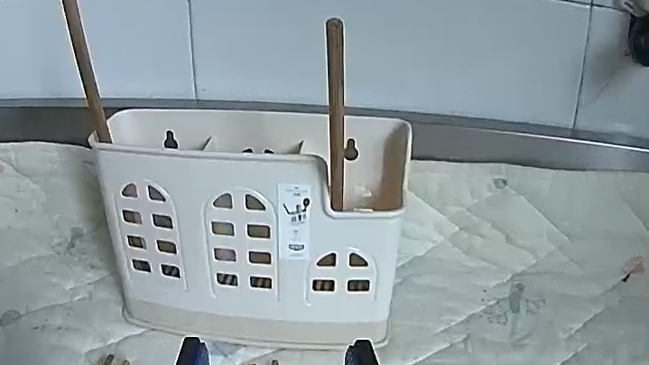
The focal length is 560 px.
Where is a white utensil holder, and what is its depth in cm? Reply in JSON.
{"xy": [229, 239], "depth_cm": 33.8}
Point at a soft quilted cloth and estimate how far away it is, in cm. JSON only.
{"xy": [560, 321], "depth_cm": 37.9}
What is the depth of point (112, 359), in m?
0.361
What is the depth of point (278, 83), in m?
0.463
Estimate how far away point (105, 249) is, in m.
0.477
